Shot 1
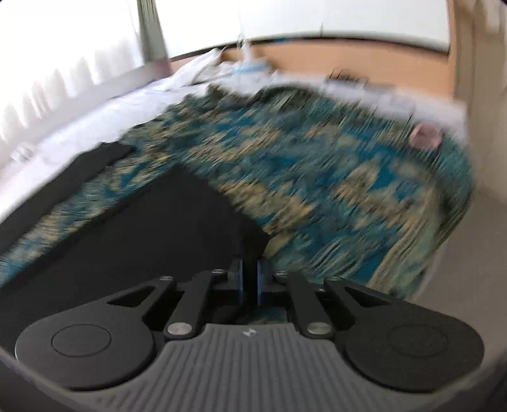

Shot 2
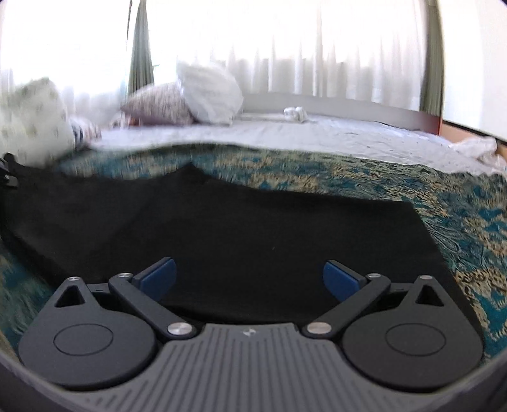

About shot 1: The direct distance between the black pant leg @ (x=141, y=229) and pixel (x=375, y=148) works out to 11.1 inches.
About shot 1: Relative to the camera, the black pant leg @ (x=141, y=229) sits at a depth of 8.9 inches.
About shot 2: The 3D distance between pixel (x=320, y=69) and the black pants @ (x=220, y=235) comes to 61.5 inches.
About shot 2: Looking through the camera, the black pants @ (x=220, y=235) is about 9.3 inches away.
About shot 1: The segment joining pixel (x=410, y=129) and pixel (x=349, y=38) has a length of 17.9 inches.
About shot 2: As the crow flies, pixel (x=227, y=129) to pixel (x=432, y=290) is 36.3 inches.
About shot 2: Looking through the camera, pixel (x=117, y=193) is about 12.0 inches away.
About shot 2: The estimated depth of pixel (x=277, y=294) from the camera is 6.7 inches.
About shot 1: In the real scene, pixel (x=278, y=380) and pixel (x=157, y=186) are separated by 10.9 inches, point to point.
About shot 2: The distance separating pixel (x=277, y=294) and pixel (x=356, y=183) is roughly 11.4 inches.
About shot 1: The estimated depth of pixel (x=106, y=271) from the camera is 7.5 inches.
